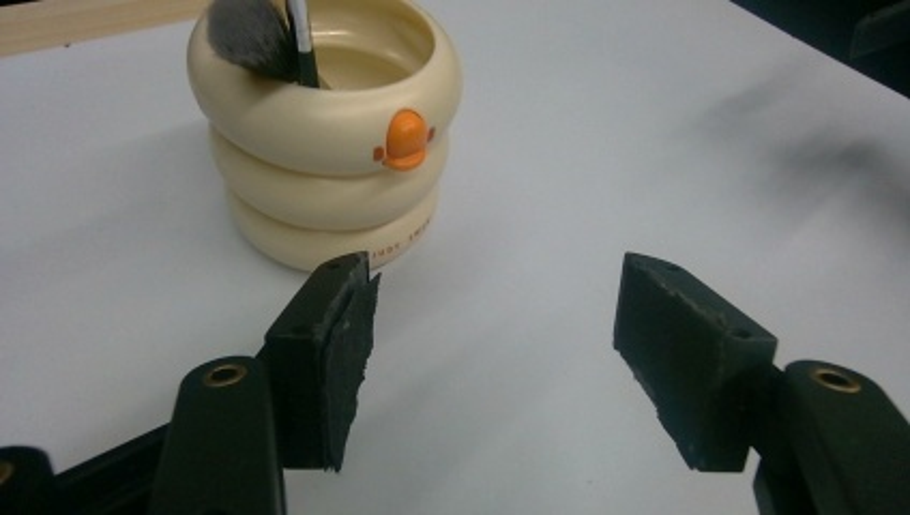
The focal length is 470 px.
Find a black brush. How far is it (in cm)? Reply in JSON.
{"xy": [252, 37], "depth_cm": 12.5}
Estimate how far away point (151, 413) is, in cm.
17.3
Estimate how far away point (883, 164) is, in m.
0.388
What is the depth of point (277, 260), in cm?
21.1
